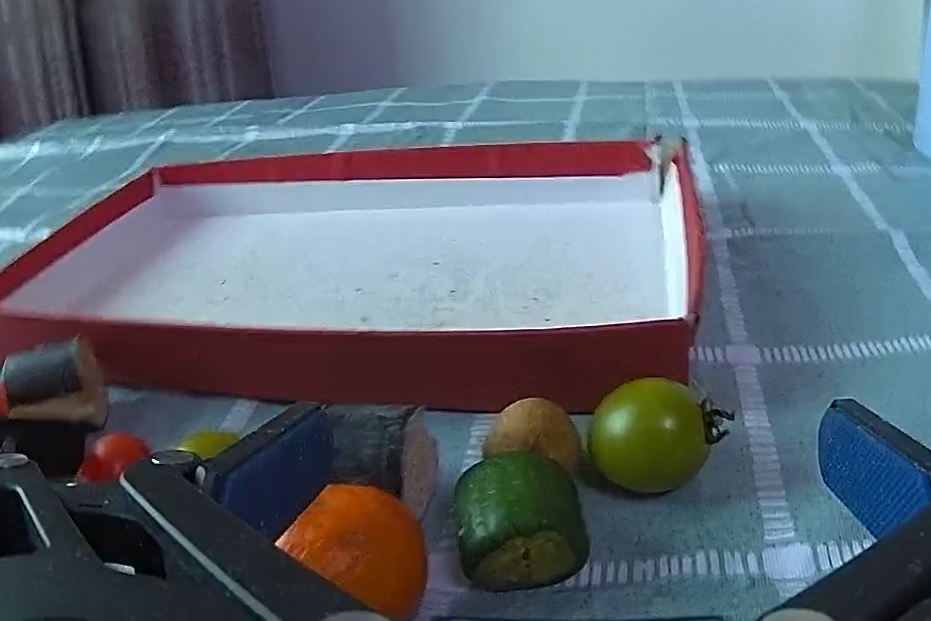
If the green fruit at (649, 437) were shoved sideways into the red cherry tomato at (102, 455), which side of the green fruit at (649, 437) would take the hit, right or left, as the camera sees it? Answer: left
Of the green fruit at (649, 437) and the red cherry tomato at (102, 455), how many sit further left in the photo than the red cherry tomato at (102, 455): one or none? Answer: none
